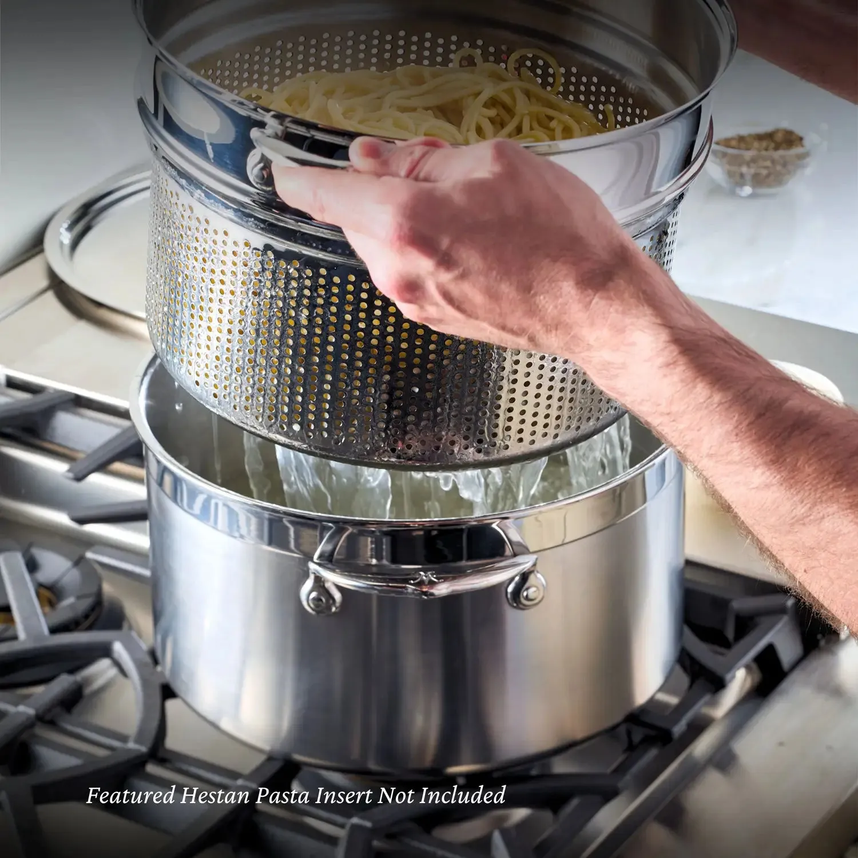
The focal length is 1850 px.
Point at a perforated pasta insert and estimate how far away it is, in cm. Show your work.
Position in the image: (348, 354)
Edge pixels: (147, 286), (610, 423)
Span in pixels = √((610 - 147)² + (423 - 286)²) = 483 px
Physical span ≈ 19.1 cm
Depth = focal length · physical span / span in pixels = 1850 · 19.1 / 483 = 73.2 cm
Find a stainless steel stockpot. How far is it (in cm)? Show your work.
Position in the image: (406, 607)
Edge pixels: (154, 582), (677, 642)
Span in pixels = √((677 - 154)² + (642 - 582)²) = 526 px
Physical span ≈ 23.0 cm
Depth = focal length · physical span / span in pixels = 1850 · 23.0 / 526 = 80.9 cm
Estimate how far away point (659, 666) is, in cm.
86.5
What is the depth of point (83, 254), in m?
1.164
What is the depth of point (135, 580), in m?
0.967
